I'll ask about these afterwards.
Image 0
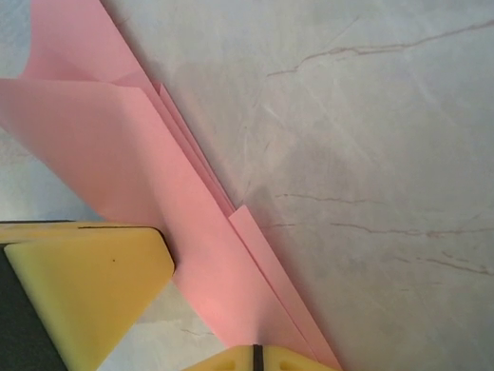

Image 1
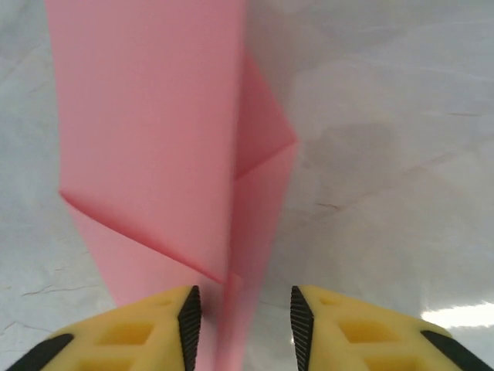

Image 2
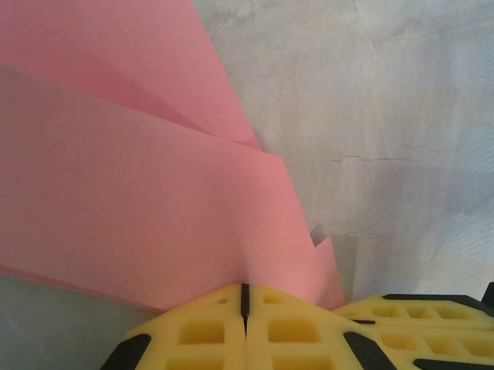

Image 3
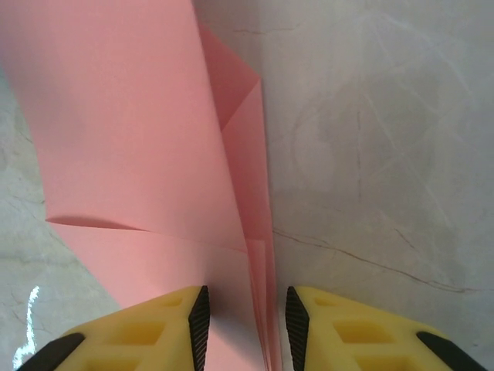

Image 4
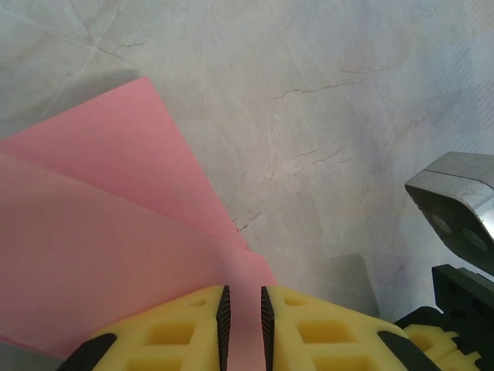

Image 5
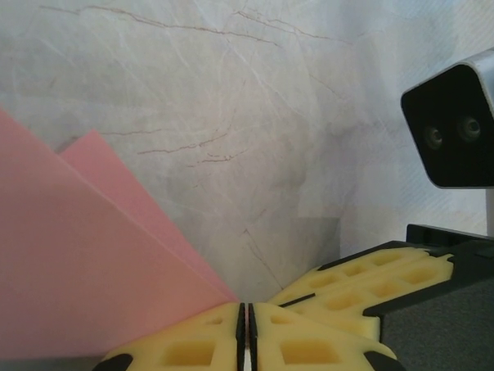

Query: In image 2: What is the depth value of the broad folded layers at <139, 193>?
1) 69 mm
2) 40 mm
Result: 1
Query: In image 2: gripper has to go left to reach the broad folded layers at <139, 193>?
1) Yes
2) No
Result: 1
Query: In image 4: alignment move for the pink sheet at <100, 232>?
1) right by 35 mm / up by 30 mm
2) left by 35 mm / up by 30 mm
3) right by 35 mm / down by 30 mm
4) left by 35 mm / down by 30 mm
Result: 2
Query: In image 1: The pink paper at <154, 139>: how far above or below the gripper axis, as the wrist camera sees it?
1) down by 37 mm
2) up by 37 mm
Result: 2
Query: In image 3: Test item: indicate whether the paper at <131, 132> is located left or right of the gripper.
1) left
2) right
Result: 1
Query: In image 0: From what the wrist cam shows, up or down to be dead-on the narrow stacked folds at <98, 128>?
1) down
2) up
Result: 2
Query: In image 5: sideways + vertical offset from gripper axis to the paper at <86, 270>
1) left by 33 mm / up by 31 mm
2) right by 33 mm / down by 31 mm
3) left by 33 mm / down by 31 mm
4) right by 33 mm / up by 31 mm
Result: 1
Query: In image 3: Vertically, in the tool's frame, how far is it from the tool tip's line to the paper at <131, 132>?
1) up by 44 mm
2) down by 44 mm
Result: 1
